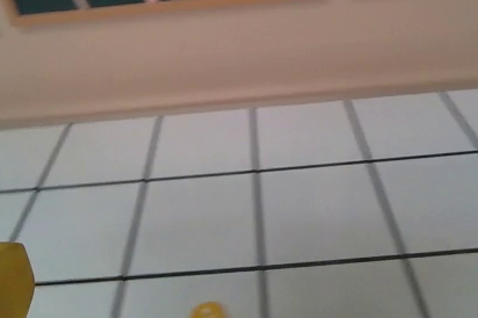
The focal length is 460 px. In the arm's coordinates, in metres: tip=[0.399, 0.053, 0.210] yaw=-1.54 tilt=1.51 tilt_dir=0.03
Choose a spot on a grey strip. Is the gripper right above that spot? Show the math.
Grey strip: at (357, 131)
Going straight down, the gripper lands: below the image
Offset right in the image ≈ 0.089 m
Offset up in the image ≈ 0.298 m
Image right, in the arm's axes = (cos(yaw), sin(yaw)) = (cos(-1.54), sin(-1.54)) = (0.031, -1.000)
Image up, in the arm's axes = (-sin(yaw), cos(yaw)) = (1.000, 0.031)
Move = offset right × image right + offset up × image up = 0.089 × (0.031, -1.000) + 0.298 × (1.000, 0.031) = (0.301, -0.080) m
Target = tip + move = (0.399, 0.053) + (0.301, -0.080) = (0.700, -0.027) m
Length of the move = √(0.301² + (-0.080)²) = 0.311 m
Lined up (within 0.02 m)? 0.311 ≥ 0.02, so no
